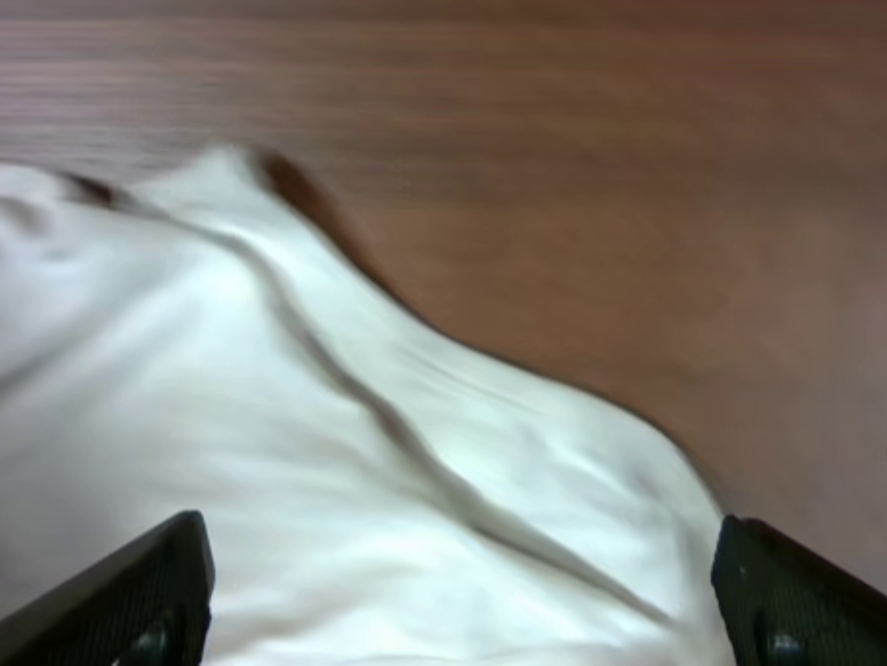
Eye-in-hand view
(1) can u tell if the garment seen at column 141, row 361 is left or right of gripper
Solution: Left.
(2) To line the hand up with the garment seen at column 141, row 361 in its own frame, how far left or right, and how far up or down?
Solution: Move the gripper 0.109 metres left and 0.028 metres down.
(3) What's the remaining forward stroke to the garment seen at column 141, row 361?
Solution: Something like 0.106 metres.
